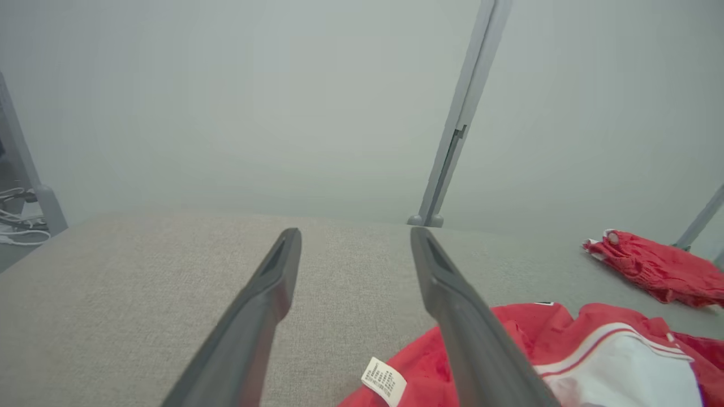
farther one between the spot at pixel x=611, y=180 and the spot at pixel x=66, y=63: the spot at pixel x=611, y=180
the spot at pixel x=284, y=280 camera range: 3.2 inches
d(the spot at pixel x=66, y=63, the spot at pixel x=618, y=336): 37.5 inches
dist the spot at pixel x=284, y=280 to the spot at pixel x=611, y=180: 42.8 inches
